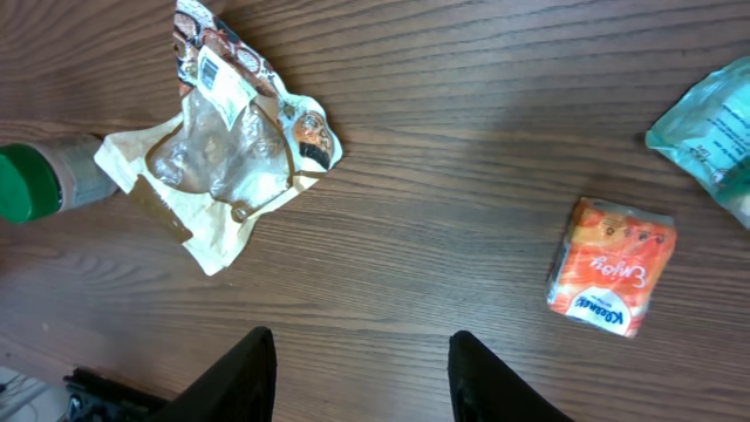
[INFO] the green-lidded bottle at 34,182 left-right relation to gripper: Left
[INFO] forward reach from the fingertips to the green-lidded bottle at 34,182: 22.0 cm
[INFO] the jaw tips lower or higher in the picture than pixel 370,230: Lower
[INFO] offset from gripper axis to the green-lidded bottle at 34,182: Left: 28.2 cm / down: 3.9 cm
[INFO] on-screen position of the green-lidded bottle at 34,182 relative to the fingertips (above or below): Above
